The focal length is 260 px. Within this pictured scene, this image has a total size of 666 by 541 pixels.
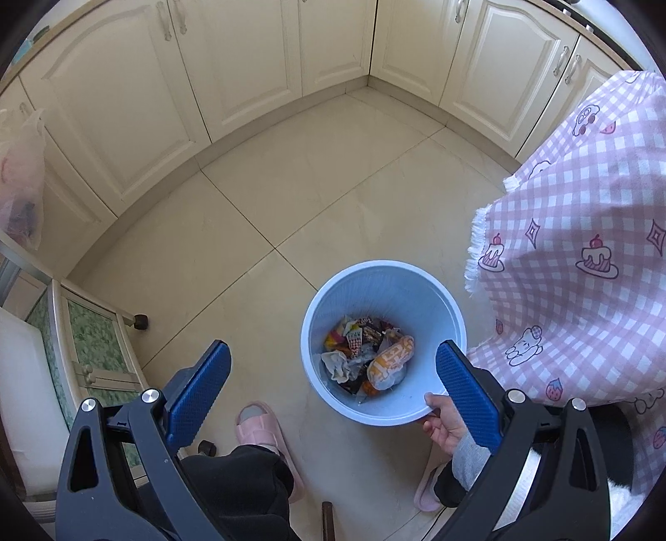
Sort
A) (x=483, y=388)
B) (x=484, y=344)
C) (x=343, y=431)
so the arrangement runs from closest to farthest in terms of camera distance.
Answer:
(x=483, y=388)
(x=484, y=344)
(x=343, y=431)

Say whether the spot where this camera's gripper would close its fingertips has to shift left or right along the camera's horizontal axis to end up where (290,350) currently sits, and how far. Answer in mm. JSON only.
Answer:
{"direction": "left", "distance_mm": 98}

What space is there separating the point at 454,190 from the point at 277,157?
0.627 m

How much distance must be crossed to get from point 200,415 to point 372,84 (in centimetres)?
142.3

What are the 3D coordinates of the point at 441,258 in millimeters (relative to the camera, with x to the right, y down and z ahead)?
(305, -36, 681)

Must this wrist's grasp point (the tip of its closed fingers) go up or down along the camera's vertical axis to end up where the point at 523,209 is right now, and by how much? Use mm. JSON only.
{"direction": "up", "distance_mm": 104}

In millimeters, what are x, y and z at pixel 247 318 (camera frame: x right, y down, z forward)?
(-210, 117, 599)

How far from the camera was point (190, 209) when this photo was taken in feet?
2.399

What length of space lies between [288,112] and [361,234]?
64.0 centimetres

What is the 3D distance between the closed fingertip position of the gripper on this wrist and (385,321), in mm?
388

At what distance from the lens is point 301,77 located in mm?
788

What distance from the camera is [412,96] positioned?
3.139 ft

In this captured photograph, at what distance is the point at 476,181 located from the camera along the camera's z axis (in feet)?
2.688

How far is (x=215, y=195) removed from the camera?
0.753 meters

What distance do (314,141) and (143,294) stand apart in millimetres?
782

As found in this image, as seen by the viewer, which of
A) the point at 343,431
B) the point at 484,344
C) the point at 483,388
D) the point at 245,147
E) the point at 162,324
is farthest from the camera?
the point at 245,147

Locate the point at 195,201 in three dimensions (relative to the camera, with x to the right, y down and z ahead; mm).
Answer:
(-456, -230, 744)

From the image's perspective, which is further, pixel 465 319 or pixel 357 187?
pixel 357 187

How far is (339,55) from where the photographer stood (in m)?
0.804

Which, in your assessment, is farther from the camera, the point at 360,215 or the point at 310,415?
the point at 360,215

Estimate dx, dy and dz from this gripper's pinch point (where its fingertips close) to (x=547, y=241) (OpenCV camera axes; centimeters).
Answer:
(21.4, -6.5, 5.9)

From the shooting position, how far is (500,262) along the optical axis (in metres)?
0.264

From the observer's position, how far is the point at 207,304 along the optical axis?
61.0 centimetres

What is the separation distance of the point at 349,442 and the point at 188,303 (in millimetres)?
533

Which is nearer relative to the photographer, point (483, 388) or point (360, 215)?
point (483, 388)

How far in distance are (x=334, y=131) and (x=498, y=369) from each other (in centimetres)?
94.3

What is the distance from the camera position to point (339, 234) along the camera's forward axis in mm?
701
